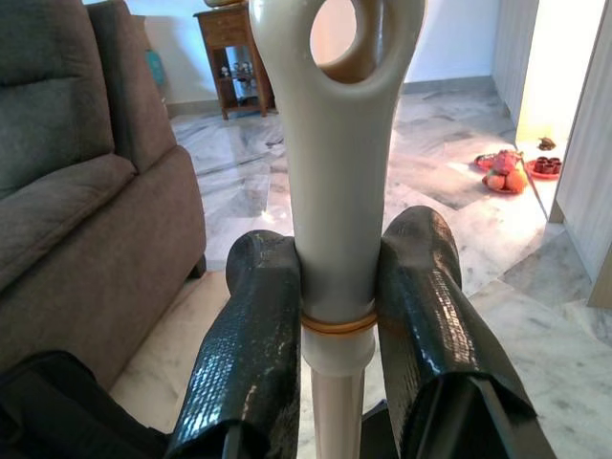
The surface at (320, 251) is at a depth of 3.4 inches.
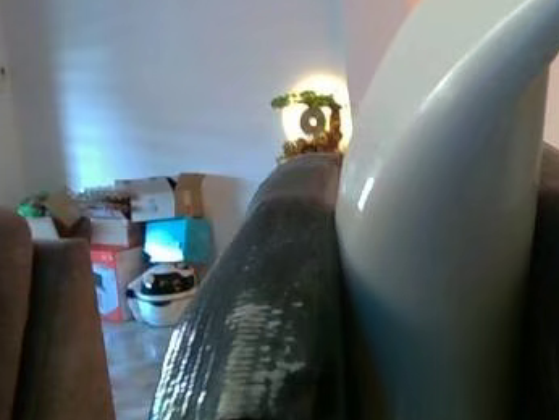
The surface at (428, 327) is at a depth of 2.6 inches.
